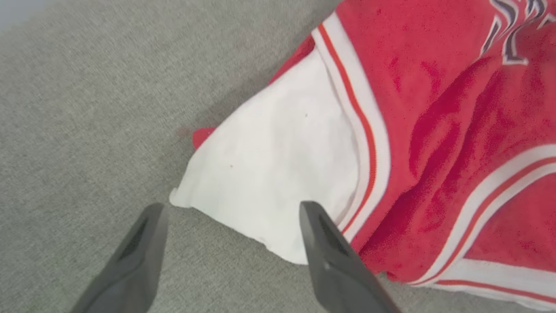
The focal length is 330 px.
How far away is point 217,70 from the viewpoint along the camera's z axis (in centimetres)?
21.4

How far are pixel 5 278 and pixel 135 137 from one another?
0.101 meters

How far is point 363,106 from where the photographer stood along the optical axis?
17.9cm

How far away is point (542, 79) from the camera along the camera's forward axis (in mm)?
198

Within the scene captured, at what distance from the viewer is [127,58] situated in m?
0.204

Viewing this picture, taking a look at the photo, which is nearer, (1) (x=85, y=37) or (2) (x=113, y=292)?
(2) (x=113, y=292)

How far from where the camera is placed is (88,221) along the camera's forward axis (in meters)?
0.173

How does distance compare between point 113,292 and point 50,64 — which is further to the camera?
point 50,64

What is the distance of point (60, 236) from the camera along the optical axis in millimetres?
168

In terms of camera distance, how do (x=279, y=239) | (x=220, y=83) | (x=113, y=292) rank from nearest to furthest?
(x=113, y=292), (x=279, y=239), (x=220, y=83)

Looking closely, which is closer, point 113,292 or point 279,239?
point 113,292

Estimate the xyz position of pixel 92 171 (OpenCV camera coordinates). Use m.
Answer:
(-0.106, 0.009, 0.180)

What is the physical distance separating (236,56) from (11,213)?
0.531ft

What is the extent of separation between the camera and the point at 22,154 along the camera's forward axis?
0.175m

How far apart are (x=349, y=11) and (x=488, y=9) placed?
0.082 m

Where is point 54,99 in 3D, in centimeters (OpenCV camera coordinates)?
(-13.5, -3.4, 18.7)

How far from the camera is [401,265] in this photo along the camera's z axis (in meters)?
0.181

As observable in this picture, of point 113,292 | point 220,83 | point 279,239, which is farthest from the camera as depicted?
point 220,83

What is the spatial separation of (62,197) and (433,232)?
7.84 inches

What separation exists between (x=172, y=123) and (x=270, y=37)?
9.0 cm

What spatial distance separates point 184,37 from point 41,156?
0.377 ft

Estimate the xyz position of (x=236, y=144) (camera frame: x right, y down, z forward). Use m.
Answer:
(-0.021, -0.006, 0.164)

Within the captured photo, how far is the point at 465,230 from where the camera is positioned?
184mm
